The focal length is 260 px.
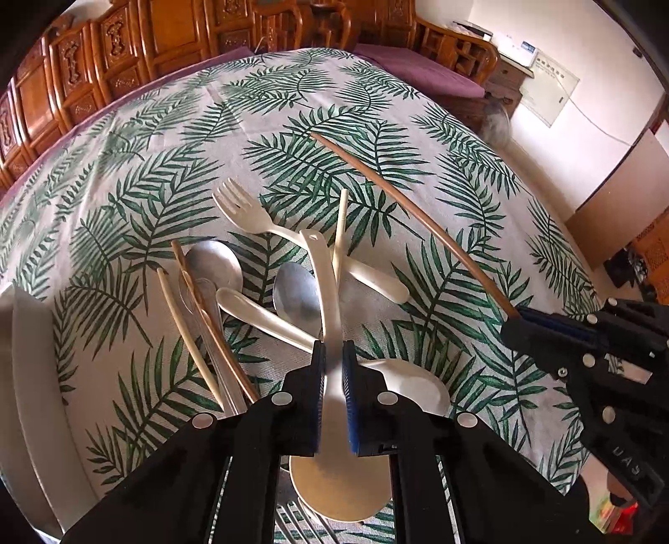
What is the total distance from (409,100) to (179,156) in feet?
1.059

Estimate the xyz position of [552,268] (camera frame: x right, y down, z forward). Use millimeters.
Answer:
(227, -17, 196)

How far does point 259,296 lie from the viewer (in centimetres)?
15.6

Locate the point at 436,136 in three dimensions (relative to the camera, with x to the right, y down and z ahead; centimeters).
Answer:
(12.5, -18.2, 26.0)

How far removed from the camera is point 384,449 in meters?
0.064

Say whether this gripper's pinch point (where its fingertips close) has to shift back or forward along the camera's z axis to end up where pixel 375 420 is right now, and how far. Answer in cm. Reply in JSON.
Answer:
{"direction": "back", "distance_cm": 5.9}

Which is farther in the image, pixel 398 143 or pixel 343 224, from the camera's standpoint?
pixel 398 143

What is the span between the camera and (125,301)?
0.466 feet

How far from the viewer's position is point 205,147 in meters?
0.213

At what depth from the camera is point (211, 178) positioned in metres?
0.194

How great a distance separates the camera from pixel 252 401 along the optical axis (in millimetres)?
123

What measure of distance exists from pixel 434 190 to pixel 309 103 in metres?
0.193

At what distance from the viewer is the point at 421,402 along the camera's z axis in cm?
12.5

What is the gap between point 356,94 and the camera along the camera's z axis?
11.35 inches

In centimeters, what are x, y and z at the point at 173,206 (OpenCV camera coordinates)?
(-13.6, -6.7, 18.0)

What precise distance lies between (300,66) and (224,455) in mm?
517

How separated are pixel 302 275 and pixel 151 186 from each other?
18.5 centimetres

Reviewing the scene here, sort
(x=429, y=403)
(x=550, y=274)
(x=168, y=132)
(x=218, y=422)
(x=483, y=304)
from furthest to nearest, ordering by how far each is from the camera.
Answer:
(x=168, y=132), (x=550, y=274), (x=483, y=304), (x=429, y=403), (x=218, y=422)

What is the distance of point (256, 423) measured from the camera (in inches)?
2.63

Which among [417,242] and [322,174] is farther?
[322,174]

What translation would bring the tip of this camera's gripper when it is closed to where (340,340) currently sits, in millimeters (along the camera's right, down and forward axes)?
(4, -6, 2)

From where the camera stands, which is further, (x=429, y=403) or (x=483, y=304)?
(x=483, y=304)

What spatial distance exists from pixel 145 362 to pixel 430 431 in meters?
0.164

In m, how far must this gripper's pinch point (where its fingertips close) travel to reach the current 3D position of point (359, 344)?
0.024

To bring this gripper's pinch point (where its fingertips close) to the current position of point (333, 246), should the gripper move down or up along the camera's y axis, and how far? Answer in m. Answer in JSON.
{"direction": "up", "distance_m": 0.061}

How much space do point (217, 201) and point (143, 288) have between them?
0.086 m

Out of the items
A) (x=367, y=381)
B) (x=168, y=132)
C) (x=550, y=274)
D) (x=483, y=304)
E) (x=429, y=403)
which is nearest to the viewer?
(x=367, y=381)
